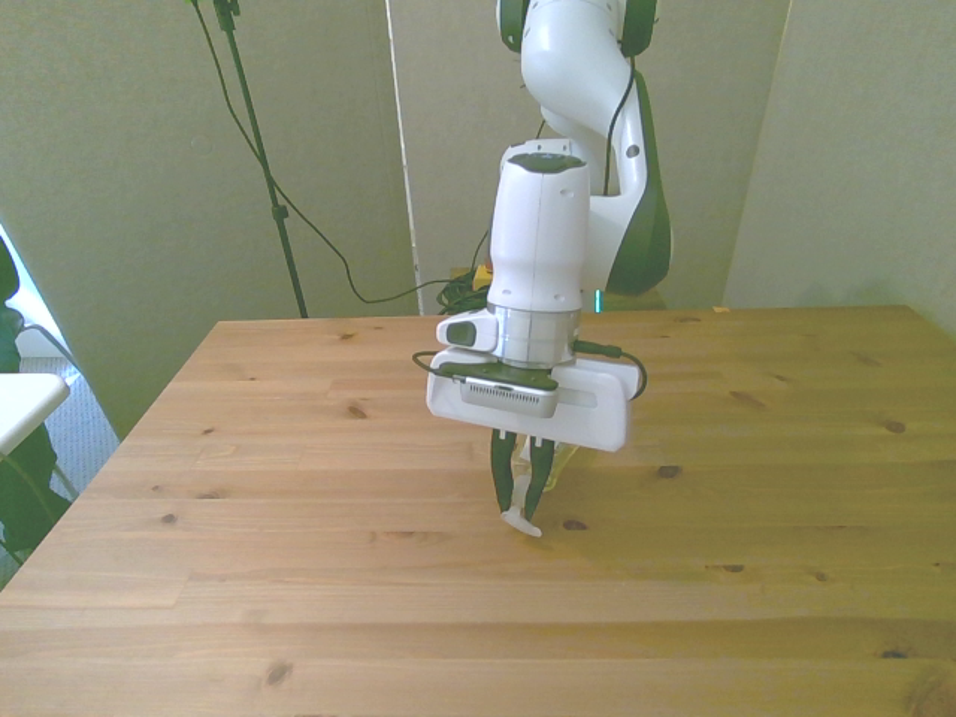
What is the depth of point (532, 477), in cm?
57.3
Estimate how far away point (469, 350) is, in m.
0.549
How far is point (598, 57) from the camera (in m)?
0.613
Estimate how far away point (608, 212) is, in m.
0.562
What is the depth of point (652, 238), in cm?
54.9
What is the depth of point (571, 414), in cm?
53.5
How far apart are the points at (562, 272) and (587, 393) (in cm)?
11.2
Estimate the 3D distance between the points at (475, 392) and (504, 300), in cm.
10.3
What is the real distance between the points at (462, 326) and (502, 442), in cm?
12.5
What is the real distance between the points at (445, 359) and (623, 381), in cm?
16.8
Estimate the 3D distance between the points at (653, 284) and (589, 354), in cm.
11.2
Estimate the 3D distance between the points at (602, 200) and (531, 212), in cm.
12.7
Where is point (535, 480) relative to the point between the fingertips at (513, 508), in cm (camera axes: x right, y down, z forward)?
2.0, -3.5, -2.7
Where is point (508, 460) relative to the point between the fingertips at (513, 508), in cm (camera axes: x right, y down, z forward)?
-0.6, -5.3, -2.3
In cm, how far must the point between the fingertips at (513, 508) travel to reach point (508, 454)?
6.5
